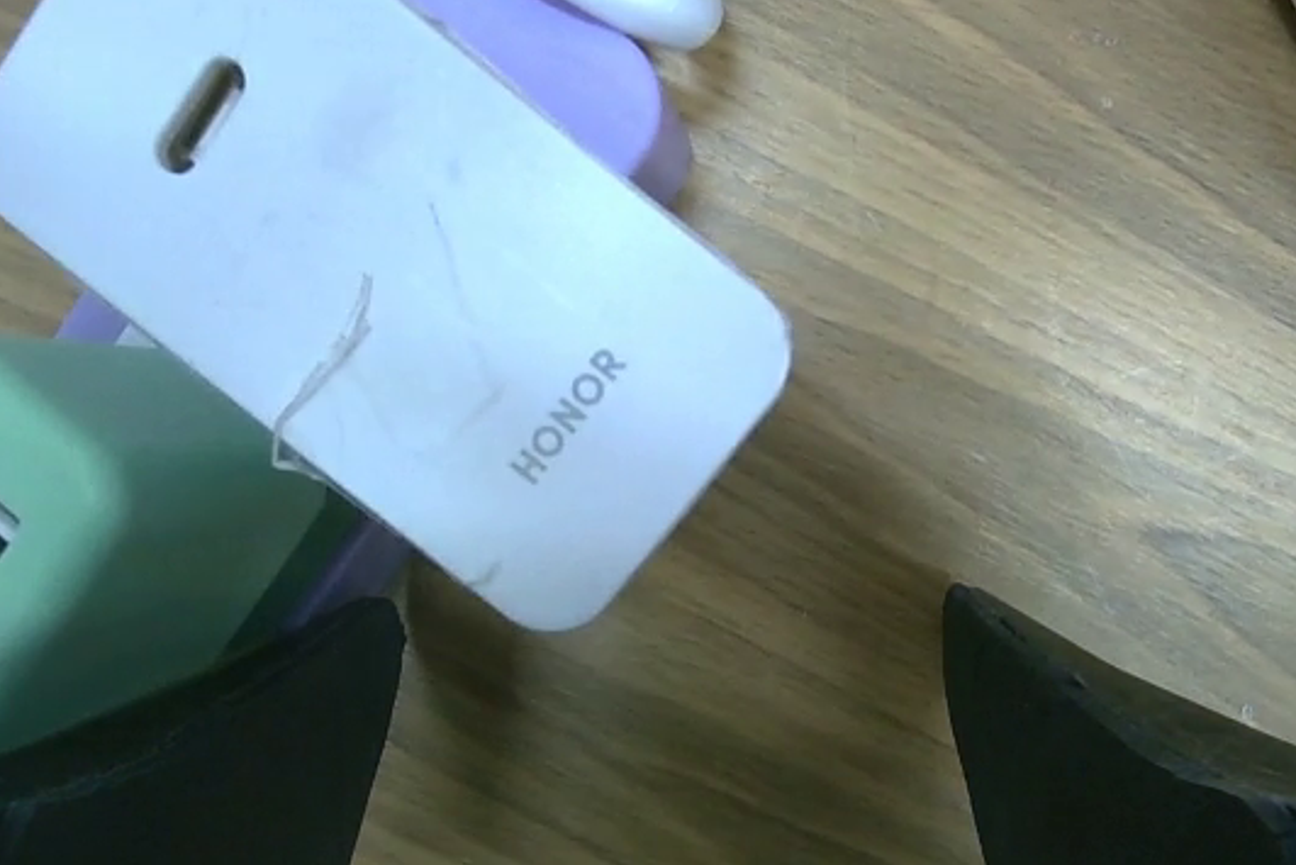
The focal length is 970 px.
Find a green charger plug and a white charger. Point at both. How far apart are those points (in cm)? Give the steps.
Green charger plug: pixel (108, 520), depth ≈ 7.7 cm
White charger: pixel (315, 198), depth ≈ 6.6 cm
Gap across the image ≈ 3.1 cm
Depth gap = 7.7 - 6.6 = 1.1 cm
Total distance = √(gap across the image² + depth gap²) = √(3.1² + 1.1²) = 3.3 cm
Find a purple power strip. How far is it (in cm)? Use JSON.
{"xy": [576, 69], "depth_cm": 11.2}
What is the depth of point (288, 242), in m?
0.067
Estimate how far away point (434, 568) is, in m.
0.155
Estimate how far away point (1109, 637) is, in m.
0.151
